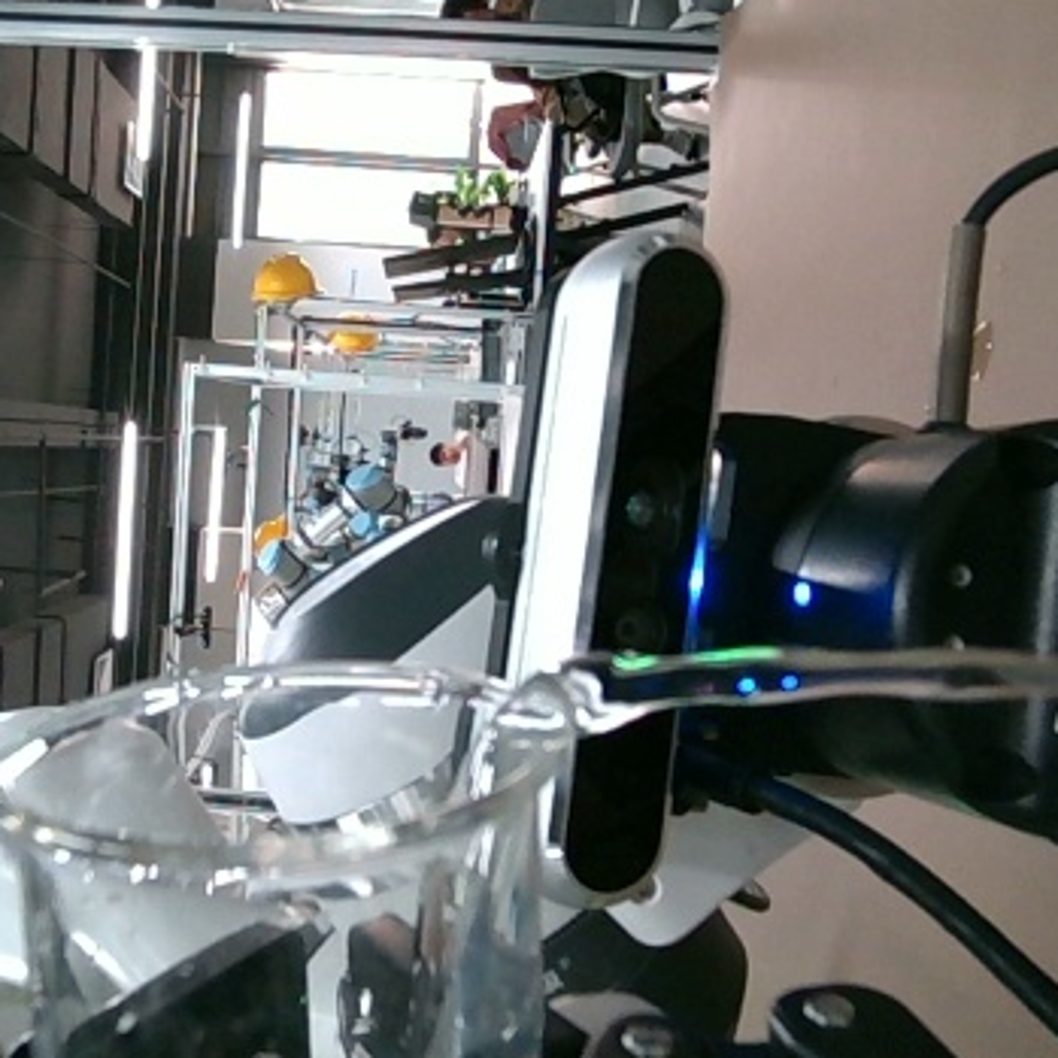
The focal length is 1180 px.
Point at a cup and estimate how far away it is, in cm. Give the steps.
Pixel: (292, 998)
Edges: (28, 944), (538, 944)
Span in pixels = 538 − 28 = 510 px
Actual span ≈ 5.0 cm
Distance = focal length × actual span ÷ span in pixels = 1180 × 5.0 ÷ 510 = 11.6 cm
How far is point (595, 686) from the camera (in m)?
0.207
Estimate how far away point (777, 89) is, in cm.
110.9
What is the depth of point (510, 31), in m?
1.357
